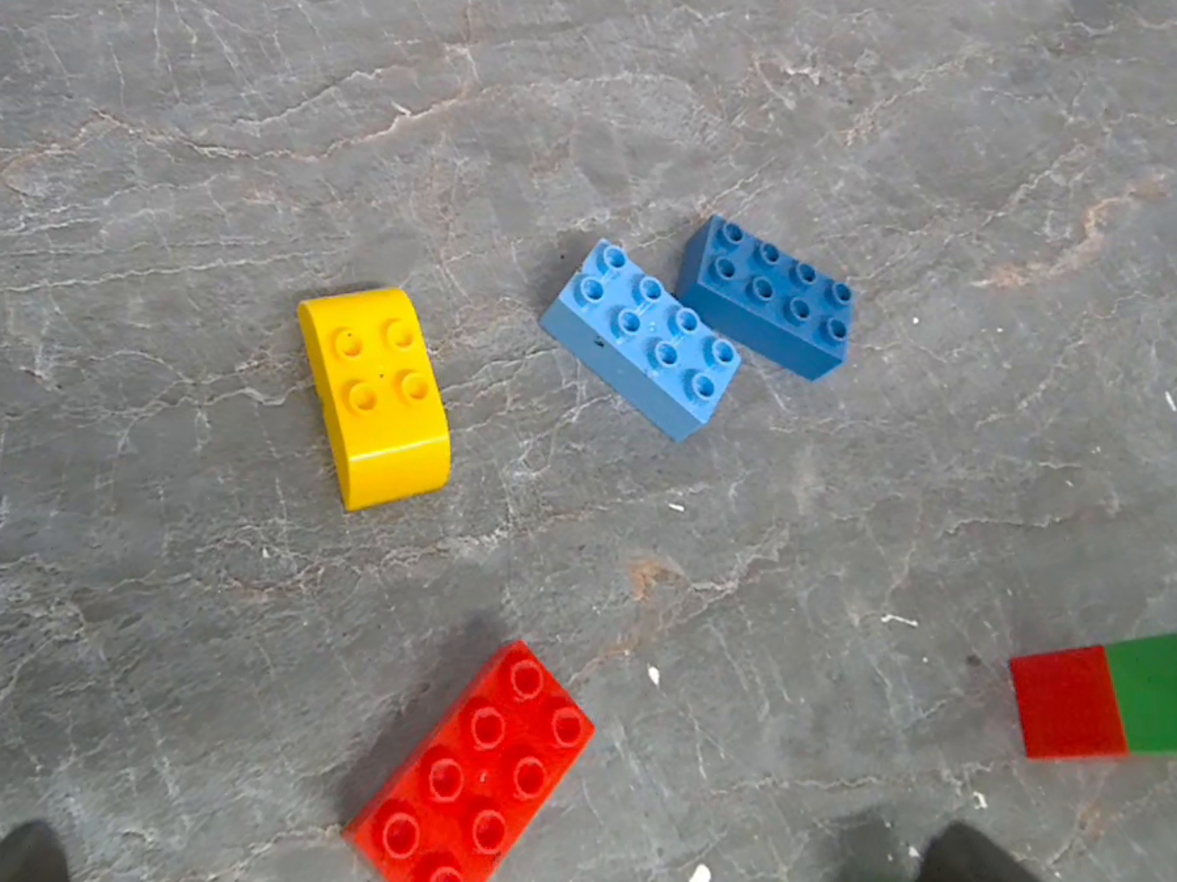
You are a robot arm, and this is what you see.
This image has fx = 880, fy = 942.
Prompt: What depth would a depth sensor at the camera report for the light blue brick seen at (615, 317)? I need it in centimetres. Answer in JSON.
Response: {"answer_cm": 29.6}

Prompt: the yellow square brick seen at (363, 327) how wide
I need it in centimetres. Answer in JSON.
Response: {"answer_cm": 3.4}

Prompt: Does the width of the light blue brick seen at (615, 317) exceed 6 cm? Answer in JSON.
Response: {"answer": false}

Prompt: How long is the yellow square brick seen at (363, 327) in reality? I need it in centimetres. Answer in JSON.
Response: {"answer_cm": 6.0}

